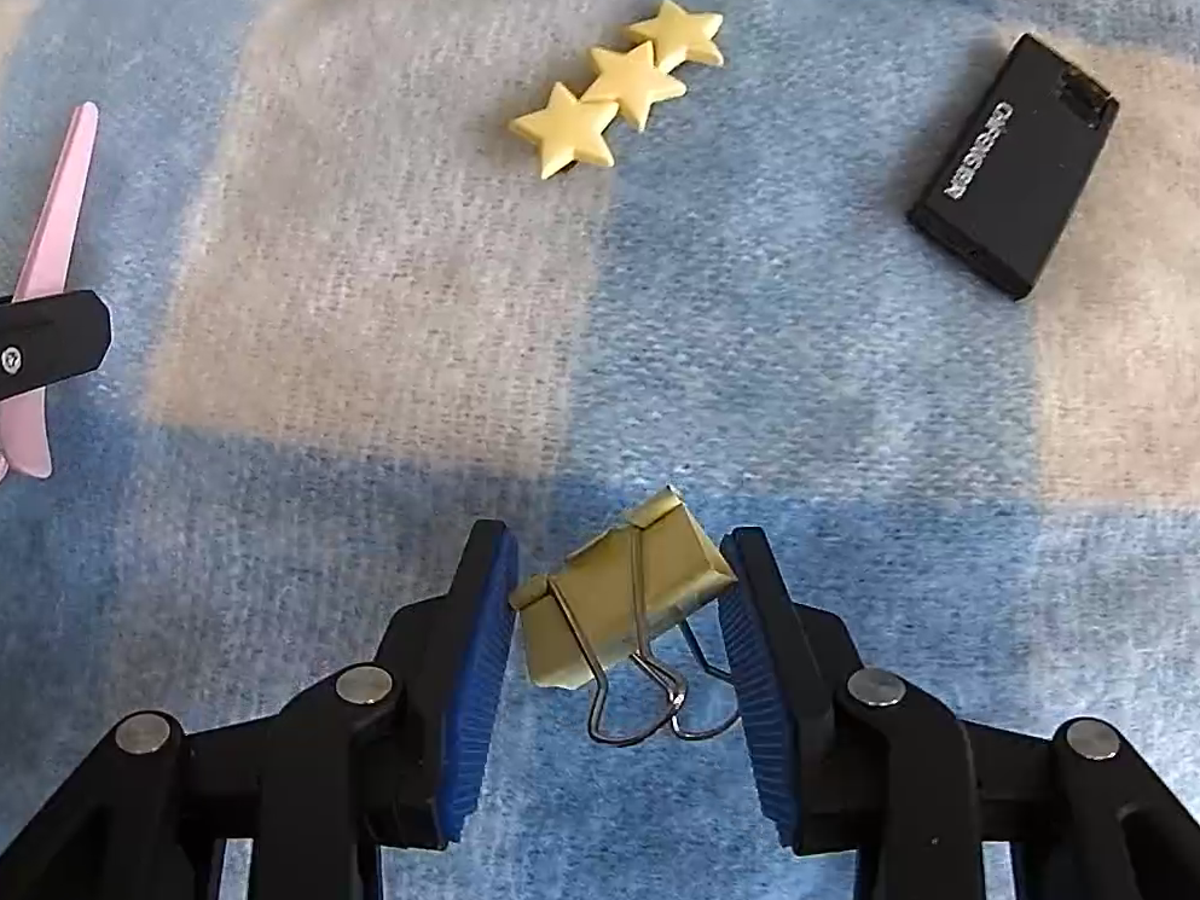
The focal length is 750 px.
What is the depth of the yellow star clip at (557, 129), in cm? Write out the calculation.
Actual size ≈ 2.0 cm
Edge pixels: (521, 137), (613, 119)
Size in pixels = √((613 − 521)² + (137 − 119)²) = 94 px
Depth = focal length × actual size / size in pixels = 750 × 2.0 / 94 = 16.0 cm
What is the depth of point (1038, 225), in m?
0.144
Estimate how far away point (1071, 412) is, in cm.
14.0
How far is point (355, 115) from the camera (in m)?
0.163
